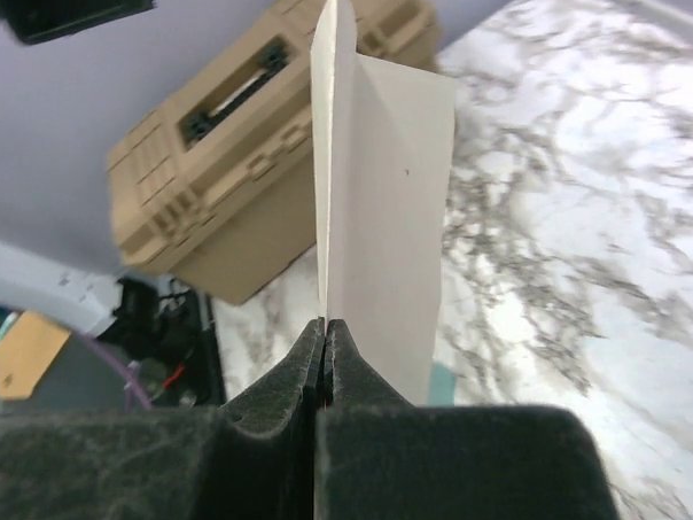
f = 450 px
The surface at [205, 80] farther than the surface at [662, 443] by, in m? 0.230
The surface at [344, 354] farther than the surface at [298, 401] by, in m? 0.029
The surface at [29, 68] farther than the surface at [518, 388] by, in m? 0.185
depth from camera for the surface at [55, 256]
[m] 0.835
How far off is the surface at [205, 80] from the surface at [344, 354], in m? 0.569
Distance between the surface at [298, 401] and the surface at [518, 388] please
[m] 0.401
